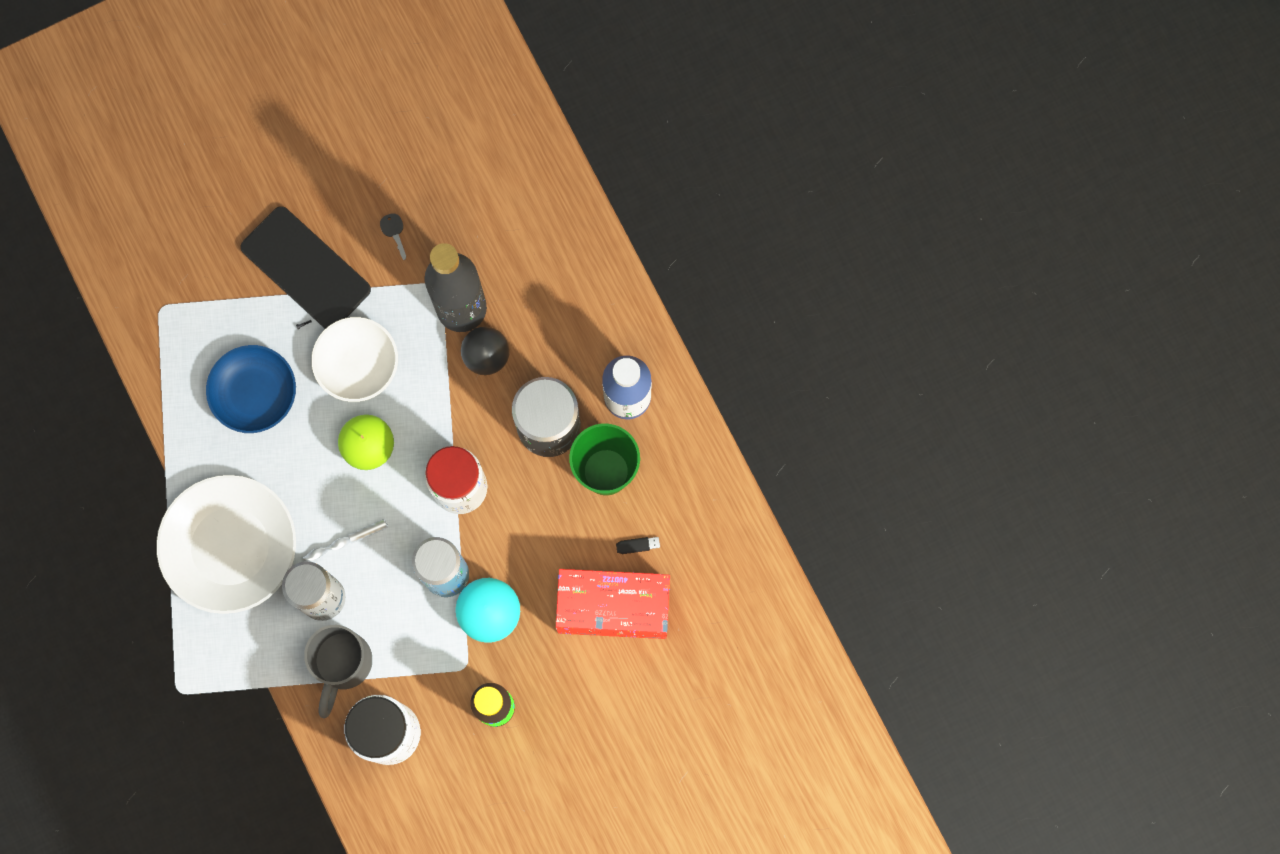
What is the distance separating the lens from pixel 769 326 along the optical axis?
129.84 inches

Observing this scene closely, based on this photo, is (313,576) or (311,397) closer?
(313,576)

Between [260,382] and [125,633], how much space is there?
2.572ft

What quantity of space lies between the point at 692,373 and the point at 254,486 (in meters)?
0.524

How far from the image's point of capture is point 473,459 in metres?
2.459

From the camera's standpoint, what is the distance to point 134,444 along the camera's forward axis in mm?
3267

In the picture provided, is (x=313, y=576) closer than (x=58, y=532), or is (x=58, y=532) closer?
(x=313, y=576)

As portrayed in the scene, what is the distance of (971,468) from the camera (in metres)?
3.258

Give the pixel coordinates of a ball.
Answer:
[485, 350]

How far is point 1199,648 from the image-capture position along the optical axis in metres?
3.209

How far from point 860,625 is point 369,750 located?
3.409 ft

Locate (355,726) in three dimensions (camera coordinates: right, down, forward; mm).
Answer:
(-307, 323, 2383)

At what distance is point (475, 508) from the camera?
2.553 m

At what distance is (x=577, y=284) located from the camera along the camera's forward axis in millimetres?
2612

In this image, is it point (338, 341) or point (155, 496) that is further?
point (155, 496)

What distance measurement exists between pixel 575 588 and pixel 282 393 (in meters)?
0.425

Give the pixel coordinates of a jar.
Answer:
(456, 480)

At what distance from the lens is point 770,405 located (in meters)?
3.276

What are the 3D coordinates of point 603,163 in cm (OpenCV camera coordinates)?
(-5.5, -39.9, 334.5)
